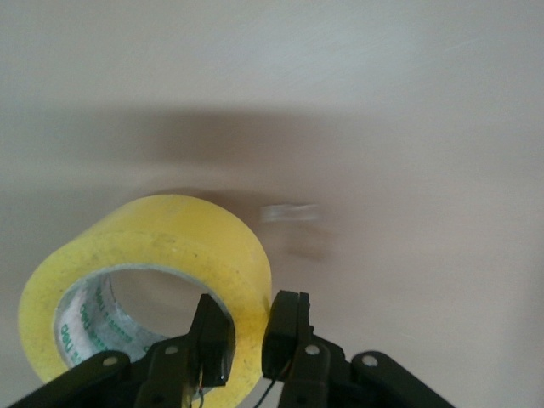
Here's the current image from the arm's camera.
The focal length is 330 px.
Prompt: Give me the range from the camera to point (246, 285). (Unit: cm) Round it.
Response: 13 centimetres

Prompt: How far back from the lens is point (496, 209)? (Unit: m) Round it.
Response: 0.21 metres

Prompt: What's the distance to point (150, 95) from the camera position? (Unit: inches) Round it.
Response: 7 inches

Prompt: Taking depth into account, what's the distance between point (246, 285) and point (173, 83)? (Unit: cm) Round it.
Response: 12 centimetres

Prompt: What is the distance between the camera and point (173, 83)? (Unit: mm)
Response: 187 millimetres

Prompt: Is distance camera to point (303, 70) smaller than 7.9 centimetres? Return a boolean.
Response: false

